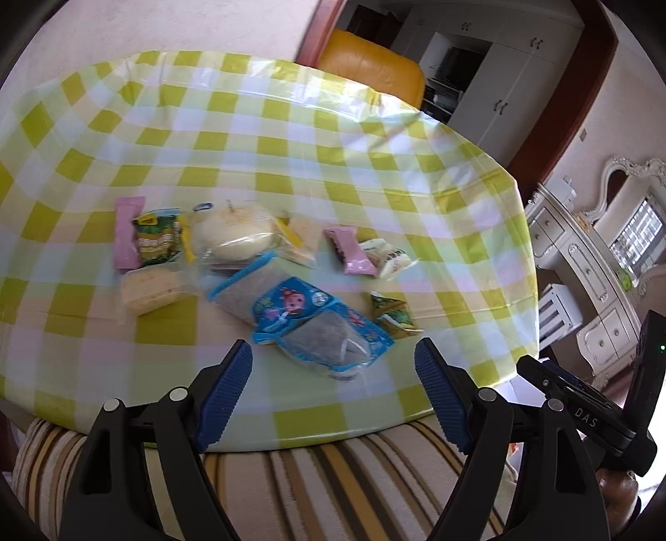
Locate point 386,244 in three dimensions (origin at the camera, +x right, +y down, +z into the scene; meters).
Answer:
(0.068, -0.042, 0.326)

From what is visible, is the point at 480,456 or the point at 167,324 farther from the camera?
the point at 167,324

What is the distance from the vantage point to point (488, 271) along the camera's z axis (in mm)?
392

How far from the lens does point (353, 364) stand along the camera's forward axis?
0.583ft

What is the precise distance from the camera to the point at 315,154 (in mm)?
437

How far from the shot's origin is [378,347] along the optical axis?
0.209 meters

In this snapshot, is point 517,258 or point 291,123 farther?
point 291,123

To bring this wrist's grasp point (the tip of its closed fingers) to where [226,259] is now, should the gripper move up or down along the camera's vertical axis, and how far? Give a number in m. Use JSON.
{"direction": "up", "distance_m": 0.050}

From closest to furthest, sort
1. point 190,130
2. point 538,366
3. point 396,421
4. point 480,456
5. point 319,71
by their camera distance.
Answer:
point 480,456 → point 538,366 → point 396,421 → point 190,130 → point 319,71

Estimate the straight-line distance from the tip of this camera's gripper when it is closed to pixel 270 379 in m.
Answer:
0.086

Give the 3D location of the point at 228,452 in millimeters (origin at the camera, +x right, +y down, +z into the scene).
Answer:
(-75, 124, 140)

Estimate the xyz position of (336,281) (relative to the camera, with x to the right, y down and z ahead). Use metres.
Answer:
(0.003, 0.005, 0.273)

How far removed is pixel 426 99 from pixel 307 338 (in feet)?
10.044

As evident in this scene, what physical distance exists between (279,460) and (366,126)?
23.90 inches

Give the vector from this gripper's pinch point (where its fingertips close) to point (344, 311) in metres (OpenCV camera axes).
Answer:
(0.009, -0.007, 0.082)

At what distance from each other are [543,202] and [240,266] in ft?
5.231

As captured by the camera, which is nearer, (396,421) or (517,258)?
(396,421)

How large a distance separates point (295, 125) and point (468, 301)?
0.448m

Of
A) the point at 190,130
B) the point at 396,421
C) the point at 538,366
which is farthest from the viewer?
the point at 190,130

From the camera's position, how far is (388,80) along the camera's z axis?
108.2 cm

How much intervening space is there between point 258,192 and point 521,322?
46.7cm

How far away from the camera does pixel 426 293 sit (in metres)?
0.314

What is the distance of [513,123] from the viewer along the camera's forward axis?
1307mm

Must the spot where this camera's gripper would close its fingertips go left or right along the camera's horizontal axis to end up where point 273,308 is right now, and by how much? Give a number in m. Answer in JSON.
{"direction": "left", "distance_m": 0.043}

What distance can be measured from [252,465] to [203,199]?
11.42 inches

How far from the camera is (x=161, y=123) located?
0.323m

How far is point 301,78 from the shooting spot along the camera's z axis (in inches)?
16.87
